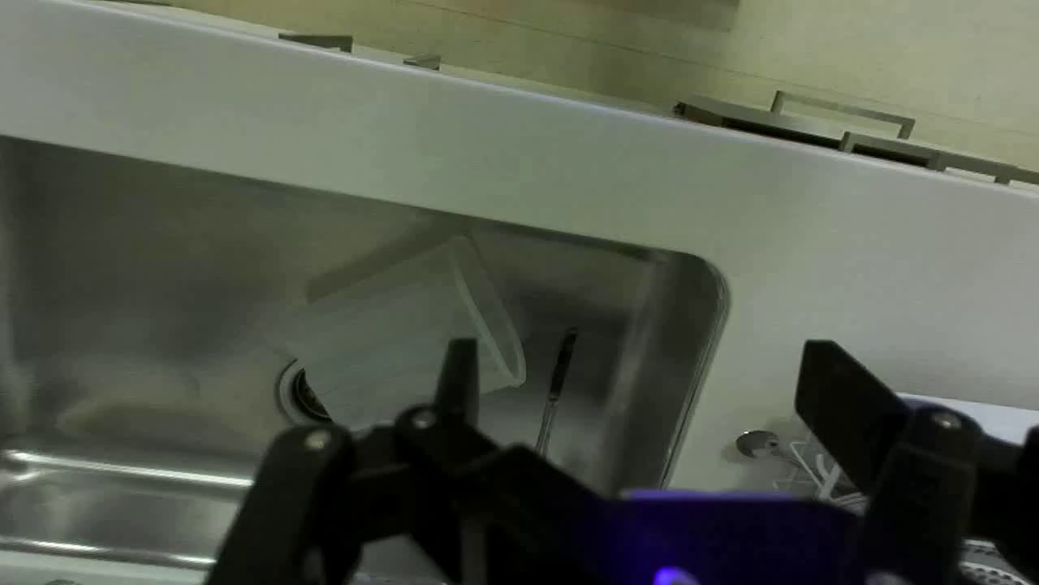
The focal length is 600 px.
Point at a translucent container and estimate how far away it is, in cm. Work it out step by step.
Location: (369, 335)
Edge pixels: (311, 386), (502, 303)
Size in pixels = sqrt((502 - 311)**2 + (386 - 303)**2) = 208 px
Physical size ~ 22.5 cm
Distance = focal length * physical size / size in pixels = 600 * 22.5 / 208 = 64.9 cm
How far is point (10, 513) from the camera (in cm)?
67.8
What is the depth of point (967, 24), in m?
1.262
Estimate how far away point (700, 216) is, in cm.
49.3
